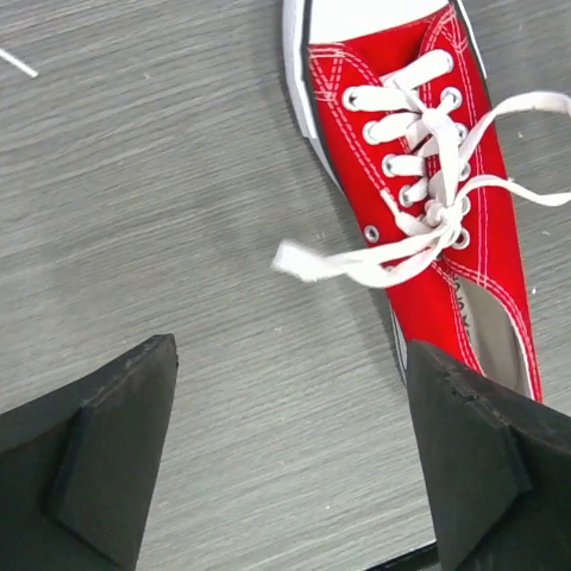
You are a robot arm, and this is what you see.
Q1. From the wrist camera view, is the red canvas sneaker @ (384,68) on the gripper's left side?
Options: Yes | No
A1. No

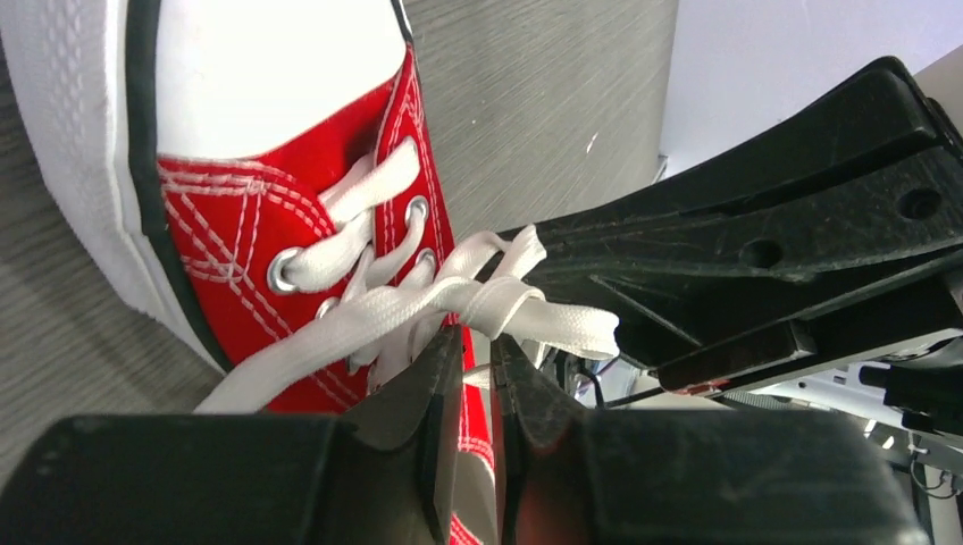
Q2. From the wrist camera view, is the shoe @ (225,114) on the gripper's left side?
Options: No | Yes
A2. Yes

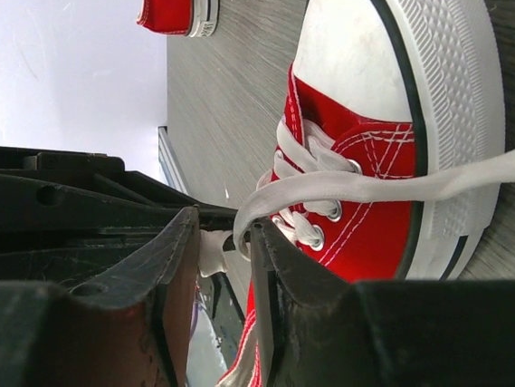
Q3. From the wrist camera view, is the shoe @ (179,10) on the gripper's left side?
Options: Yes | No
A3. Yes

